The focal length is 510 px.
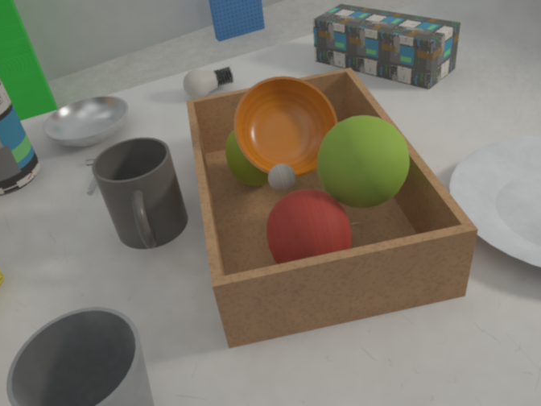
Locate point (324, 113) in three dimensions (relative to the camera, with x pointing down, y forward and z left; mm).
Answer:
(-91, 528, -55)

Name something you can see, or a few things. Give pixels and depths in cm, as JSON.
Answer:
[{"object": "mug", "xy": [141, 190], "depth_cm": 47.6}, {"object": "ball", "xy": [282, 177], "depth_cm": 47.2}, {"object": "bulb", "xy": [206, 80], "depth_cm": 74.5}]

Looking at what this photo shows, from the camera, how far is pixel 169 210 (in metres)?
0.508

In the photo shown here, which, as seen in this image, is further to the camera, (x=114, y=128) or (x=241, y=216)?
(x=114, y=128)

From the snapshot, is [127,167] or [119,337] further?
[127,167]

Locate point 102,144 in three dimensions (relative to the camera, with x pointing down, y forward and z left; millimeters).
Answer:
(-80, 694, 229)

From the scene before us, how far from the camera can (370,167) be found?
0.414 m

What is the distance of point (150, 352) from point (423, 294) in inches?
9.01

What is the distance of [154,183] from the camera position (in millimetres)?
480

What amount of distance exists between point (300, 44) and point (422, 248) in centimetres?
58.0

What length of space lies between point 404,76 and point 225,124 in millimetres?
272

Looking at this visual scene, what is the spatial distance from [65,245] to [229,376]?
250mm

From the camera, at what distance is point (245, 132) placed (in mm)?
519

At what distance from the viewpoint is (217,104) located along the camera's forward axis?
604 millimetres

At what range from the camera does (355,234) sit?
0.500 metres

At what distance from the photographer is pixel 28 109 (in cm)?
256.9

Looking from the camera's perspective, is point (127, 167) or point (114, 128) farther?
point (114, 128)

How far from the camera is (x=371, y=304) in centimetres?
41.6
